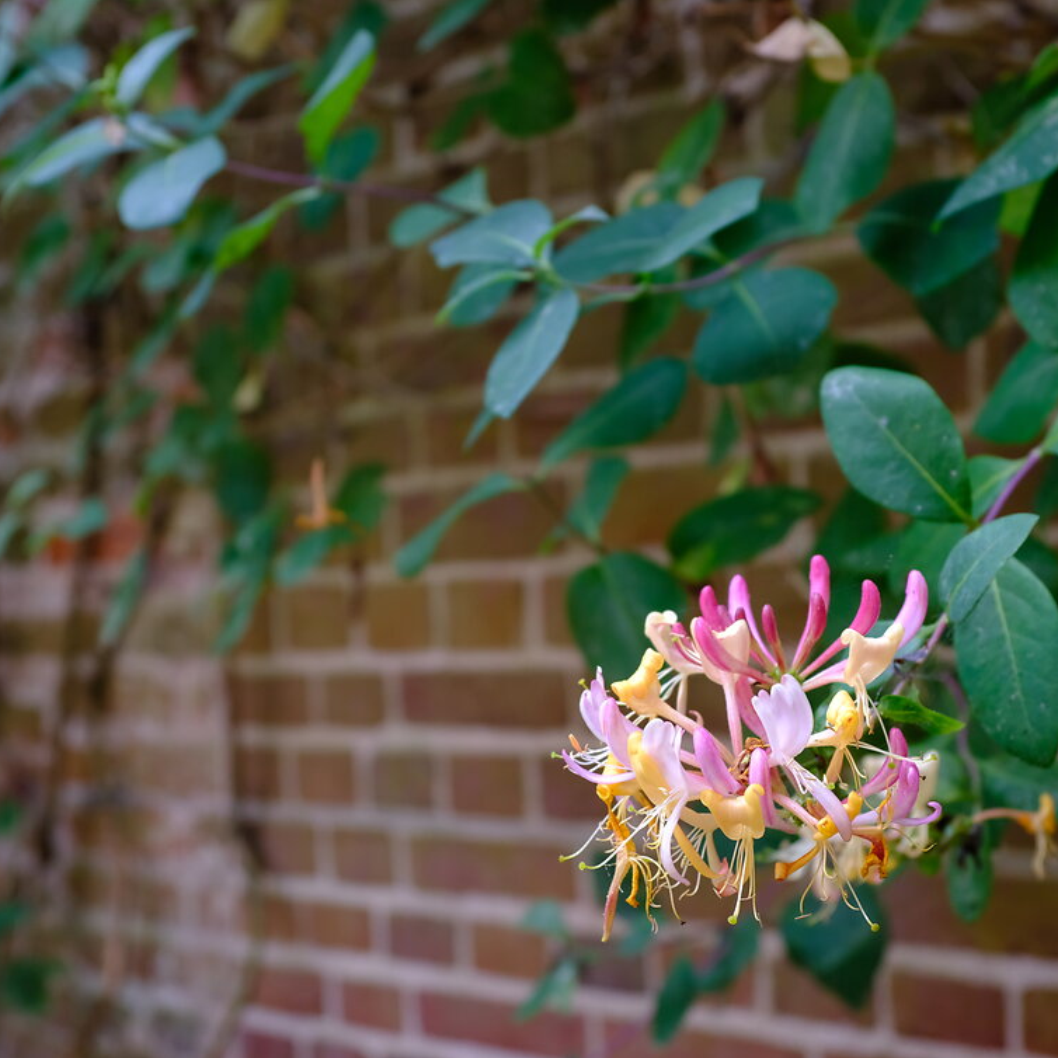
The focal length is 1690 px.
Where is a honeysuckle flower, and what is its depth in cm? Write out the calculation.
Location: (752, 755)
Edges: (571, 856), (922, 622)
Size in the image = √((922 - 571)² + (856 - 622)²) = 422 px
Physical size ≈ 9.9 cm
Distance = focal length × physical size / size in the image = 1690 × 9.9 / 422 = 39.6 cm
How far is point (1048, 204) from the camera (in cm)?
49.2
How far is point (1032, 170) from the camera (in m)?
0.486
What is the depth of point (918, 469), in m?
0.436
